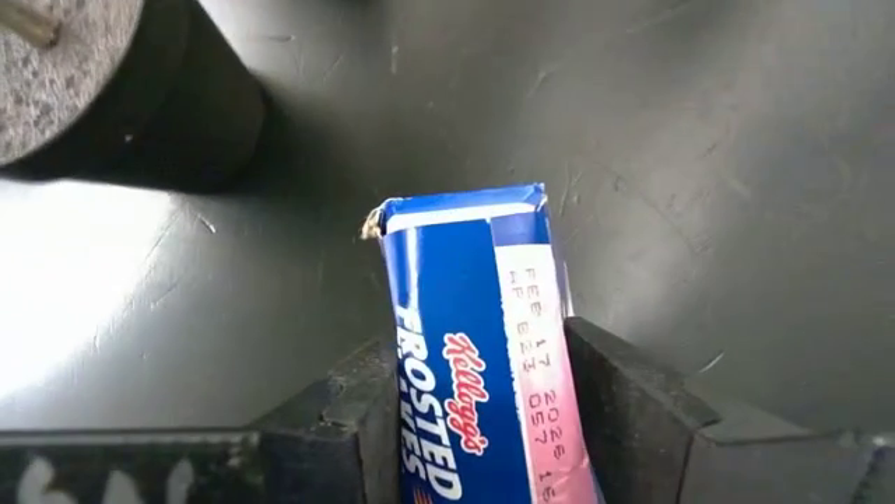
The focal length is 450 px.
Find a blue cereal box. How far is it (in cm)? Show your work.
Position in the image: (490, 434)
Opposite edges: (399, 364), (564, 341)
Apparent size = √((564 - 399)² + (364 - 341)²) = 167 px
Actual size ≈ 2.9 cm
Depth = focal length · actual size / apparent size = 450 · 2.9 / 167 = 7.8 cm
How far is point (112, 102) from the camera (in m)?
0.153
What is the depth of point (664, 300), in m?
0.197
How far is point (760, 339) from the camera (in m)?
0.189
